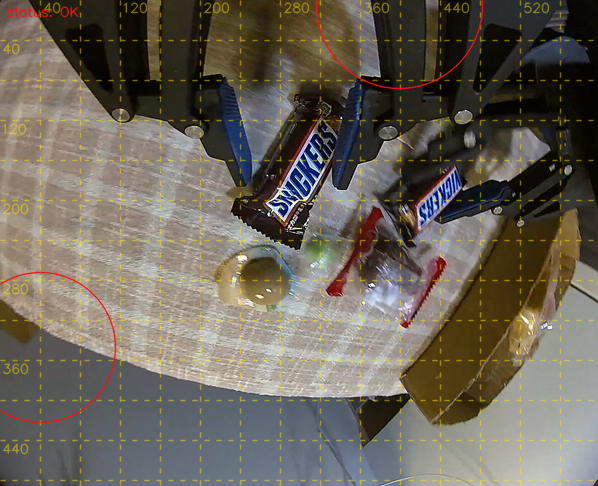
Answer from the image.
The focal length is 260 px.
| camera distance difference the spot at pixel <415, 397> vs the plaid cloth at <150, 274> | 2 inches |
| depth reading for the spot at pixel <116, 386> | 17 inches |
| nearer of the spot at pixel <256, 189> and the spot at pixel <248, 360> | The spot at pixel <256, 189> |
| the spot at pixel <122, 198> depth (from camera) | 5 inches |
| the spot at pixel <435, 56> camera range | 5 inches |
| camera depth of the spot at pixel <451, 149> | 5 inches |
